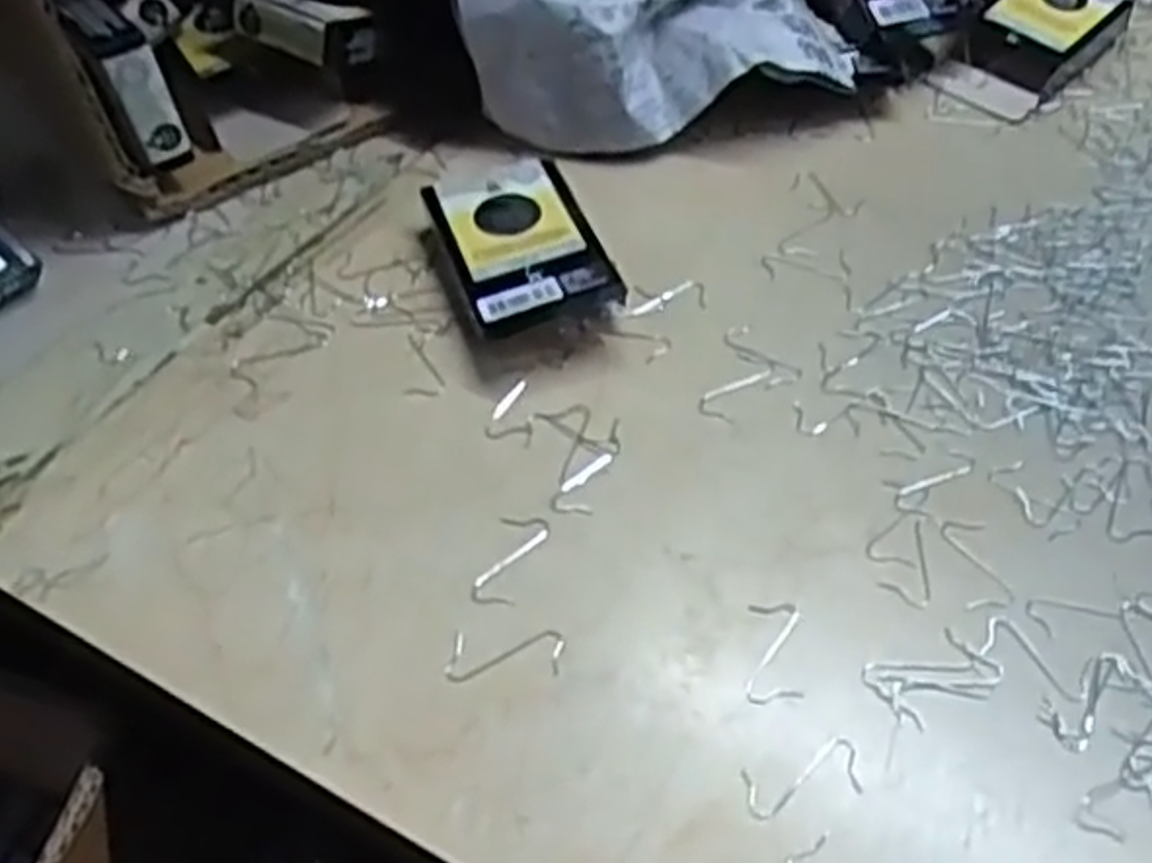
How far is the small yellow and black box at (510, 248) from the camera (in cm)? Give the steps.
Edge pixels: (498, 169), (553, 319)
Real size ≈ 6.3 cm
Size in pixels = √((553 - 498)² + (319 - 169)²) = 160 px
Focal length ≈ 1180 px
Distance = focal length × real size / size in pixels = 1180 × 6.3 / 160 = 46.5 cm
